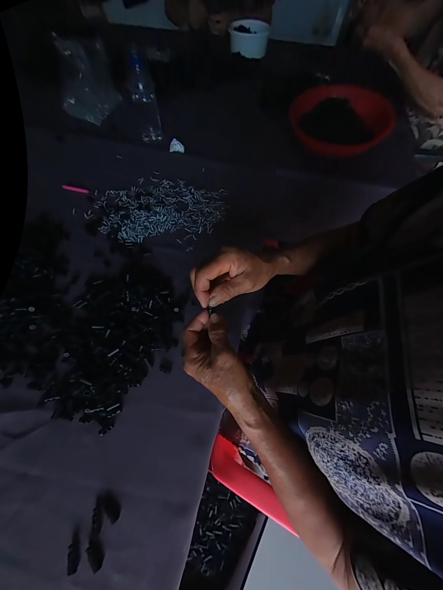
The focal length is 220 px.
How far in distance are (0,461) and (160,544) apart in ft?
0.751

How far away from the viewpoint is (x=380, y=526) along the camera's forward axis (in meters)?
0.167

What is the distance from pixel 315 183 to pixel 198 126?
0.502 meters

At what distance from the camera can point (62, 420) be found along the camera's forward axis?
0.990 feet

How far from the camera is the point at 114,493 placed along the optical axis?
0.897 feet

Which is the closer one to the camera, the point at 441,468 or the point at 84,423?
the point at 441,468

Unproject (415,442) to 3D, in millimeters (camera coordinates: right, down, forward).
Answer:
(124, 95, 140)

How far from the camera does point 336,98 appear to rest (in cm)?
59.5

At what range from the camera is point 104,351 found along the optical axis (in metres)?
0.328

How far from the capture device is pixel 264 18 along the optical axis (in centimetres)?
86.2

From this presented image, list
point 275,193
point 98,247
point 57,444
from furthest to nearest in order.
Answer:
point 275,193, point 98,247, point 57,444

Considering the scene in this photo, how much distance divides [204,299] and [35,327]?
29.6cm

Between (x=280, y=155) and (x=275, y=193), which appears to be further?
(x=280, y=155)

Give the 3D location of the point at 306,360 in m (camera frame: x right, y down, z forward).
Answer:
(0.103, 0.080, 0.266)

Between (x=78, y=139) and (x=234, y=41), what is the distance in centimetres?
70.8

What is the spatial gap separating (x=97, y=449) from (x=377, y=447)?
0.320 metres

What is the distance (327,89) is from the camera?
591mm

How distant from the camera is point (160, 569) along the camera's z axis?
0.248m

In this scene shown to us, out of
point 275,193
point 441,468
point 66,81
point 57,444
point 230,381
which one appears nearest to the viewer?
point 441,468

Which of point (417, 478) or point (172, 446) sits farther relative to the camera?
point (172, 446)

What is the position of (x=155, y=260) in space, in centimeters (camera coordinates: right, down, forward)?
(-12.8, -6.6, 42.2)

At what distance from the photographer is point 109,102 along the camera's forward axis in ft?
2.176

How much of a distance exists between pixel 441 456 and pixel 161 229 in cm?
48.3
